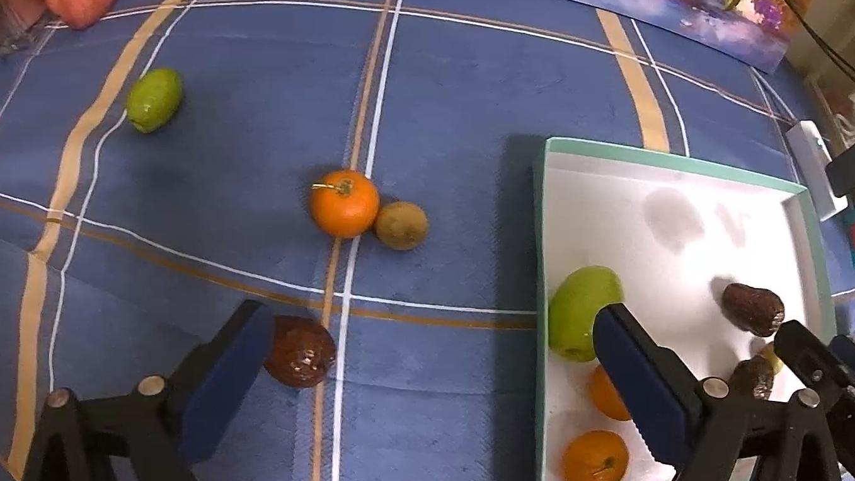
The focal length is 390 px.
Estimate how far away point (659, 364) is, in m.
0.07
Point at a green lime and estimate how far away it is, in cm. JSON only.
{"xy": [154, 99], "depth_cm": 20.6}
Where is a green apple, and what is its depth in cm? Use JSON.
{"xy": [581, 311], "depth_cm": 16.5}
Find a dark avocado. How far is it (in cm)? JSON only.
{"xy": [301, 352], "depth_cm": 15.4}
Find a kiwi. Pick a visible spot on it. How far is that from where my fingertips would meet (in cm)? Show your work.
Where the fingertips would meet: pixel (428, 290), depth ≈ 13.1 cm
Kiwi: pixel (402, 226), depth ≈ 19.3 cm
Ahead = object depth − fingertip depth = 19.3 − 13.1 = 6.2 cm
Right of the fingertips ≈ -1.3 cm
Down from the fingertips ≈ -1.7 cm
Straight-line distance = √(ahead² + right² + down²) = √(6.2² + (-1.3)² + (-1.7)²) = 6.6 cm
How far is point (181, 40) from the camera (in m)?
0.26
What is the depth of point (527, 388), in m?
0.18
